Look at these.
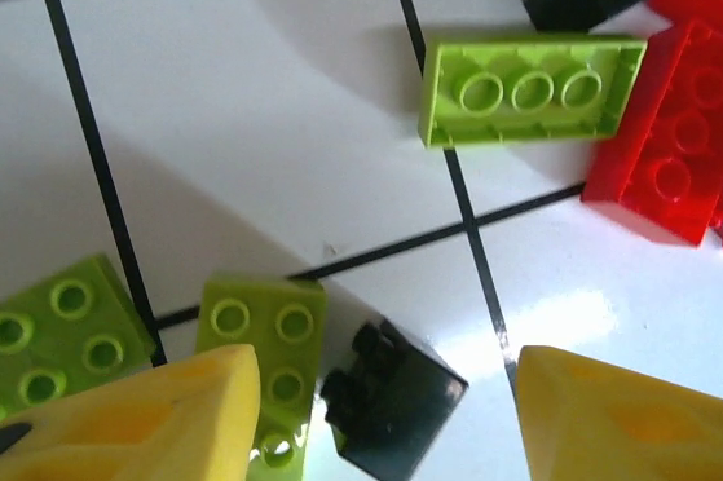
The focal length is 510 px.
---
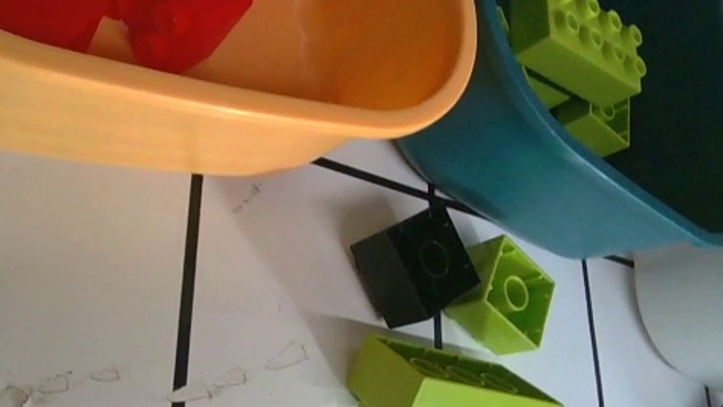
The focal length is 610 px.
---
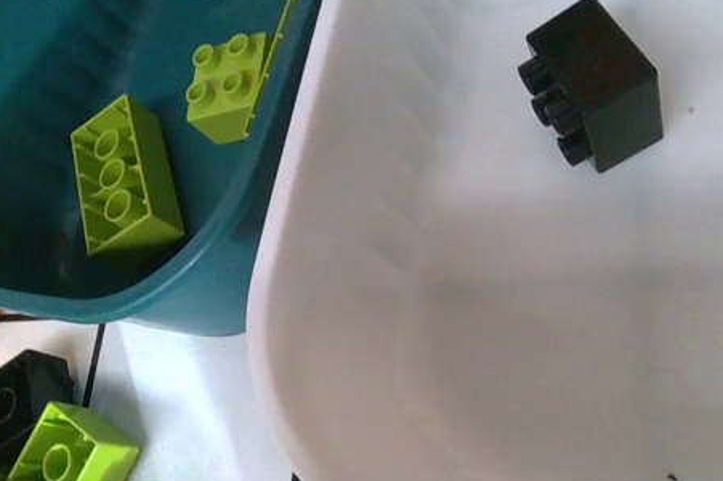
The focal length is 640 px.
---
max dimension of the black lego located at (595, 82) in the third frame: 4.2 cm
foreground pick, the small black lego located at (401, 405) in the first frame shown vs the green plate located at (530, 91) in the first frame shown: The small black lego
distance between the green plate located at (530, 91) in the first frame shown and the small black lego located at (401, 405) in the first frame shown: 9.7 cm
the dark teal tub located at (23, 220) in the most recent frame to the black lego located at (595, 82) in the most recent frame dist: 22.3 cm
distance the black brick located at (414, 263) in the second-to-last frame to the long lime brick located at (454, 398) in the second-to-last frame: 4.5 cm
